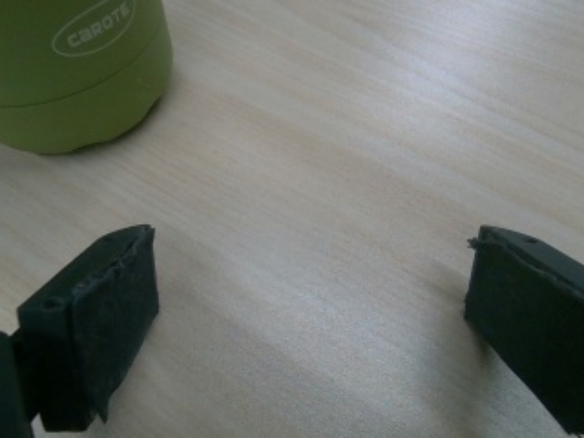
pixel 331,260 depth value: 0.112 m
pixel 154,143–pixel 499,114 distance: 0.118 m
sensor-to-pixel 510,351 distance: 0.078 m
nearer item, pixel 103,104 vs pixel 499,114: pixel 103,104
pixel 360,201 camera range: 0.121 m
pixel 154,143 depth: 0.128 m
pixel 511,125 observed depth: 0.137 m
